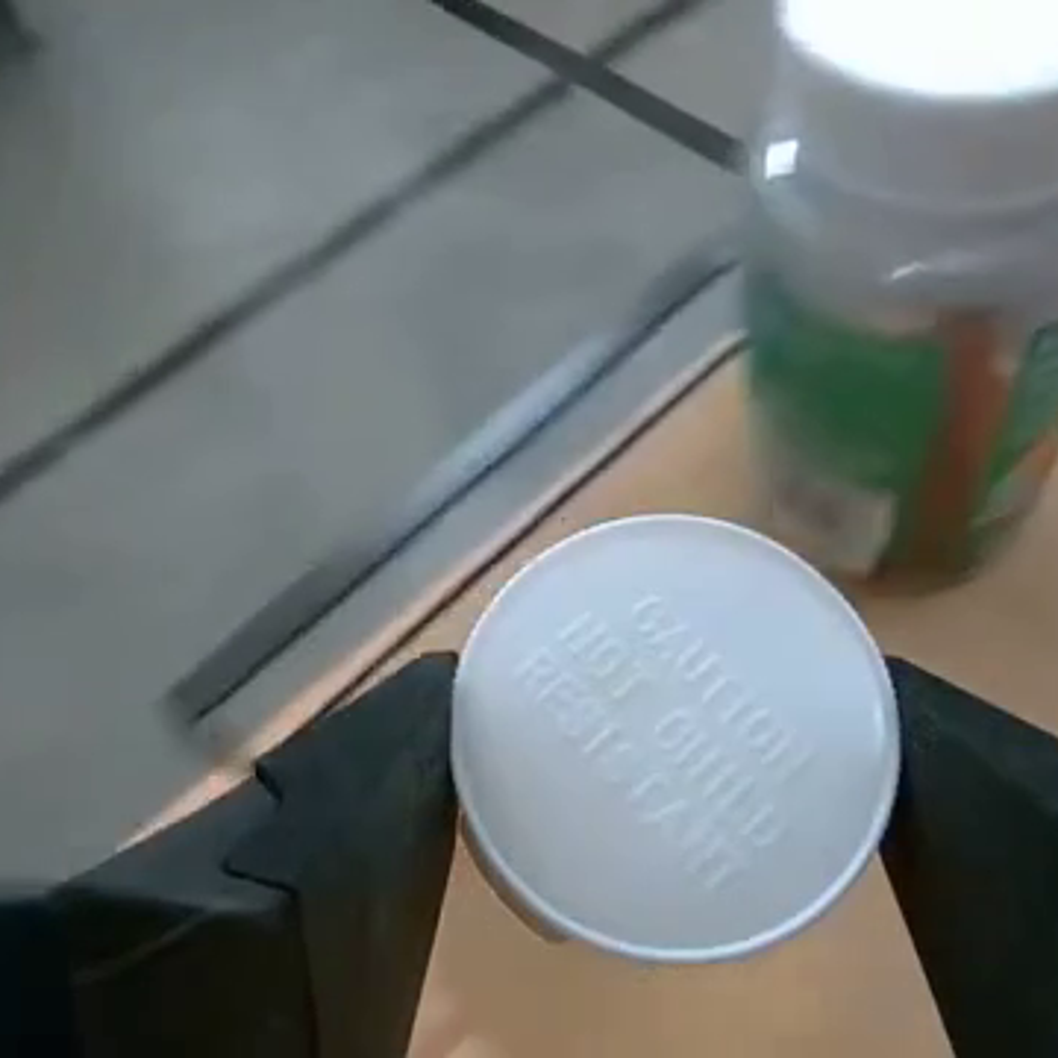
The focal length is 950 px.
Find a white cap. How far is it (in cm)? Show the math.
Position in the image: (674, 686)
Edges: (675, 515), (675, 959)
Span in the image = 959 − 515 = 444 px
Actual span ≈ 4.3 cm
Distance from the camera = focal length × actual span / span in the image = 950 × 4.3 / 444 = 9.2 cm
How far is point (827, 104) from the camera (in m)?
0.118
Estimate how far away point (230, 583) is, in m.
1.345
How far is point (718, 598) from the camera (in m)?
0.097
